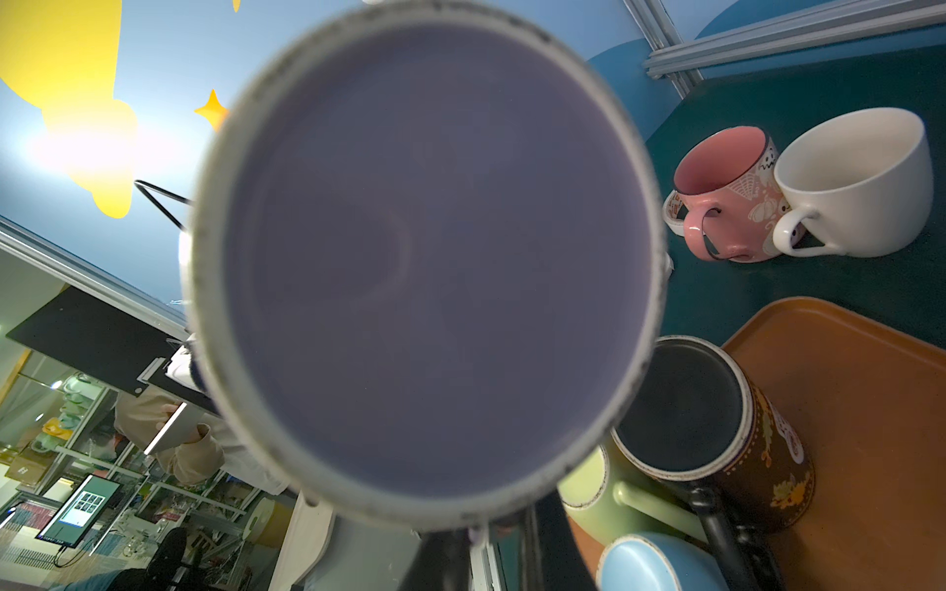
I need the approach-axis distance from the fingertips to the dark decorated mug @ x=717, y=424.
For the fingertips to be even with the dark decorated mug @ x=717, y=424, the arm must advance 9.3 centimeters.
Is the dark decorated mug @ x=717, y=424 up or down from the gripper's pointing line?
In the tool frame, the vertical direction toward the dark decorated mug @ x=717, y=424 is down.
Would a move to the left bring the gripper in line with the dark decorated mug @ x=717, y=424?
no
